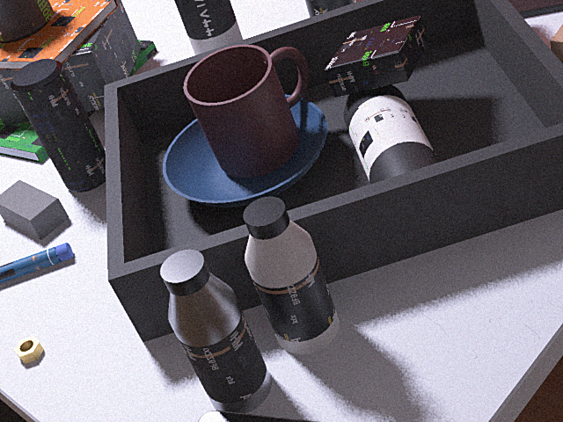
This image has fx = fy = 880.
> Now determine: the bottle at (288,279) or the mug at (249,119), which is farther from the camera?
mug
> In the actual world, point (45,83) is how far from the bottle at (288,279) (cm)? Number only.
34.9
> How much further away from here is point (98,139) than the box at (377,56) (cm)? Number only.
12.8
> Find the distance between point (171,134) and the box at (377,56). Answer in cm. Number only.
27.0
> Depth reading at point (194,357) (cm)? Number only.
60.2
